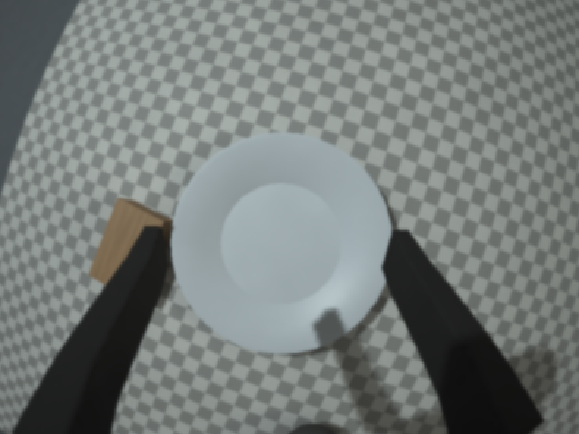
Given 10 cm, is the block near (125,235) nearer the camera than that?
no
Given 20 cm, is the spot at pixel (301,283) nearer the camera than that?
no
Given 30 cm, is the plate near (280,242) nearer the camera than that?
yes
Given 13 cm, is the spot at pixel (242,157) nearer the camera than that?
no
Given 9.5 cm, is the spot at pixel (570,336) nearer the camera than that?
no
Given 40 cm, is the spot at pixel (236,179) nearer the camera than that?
yes
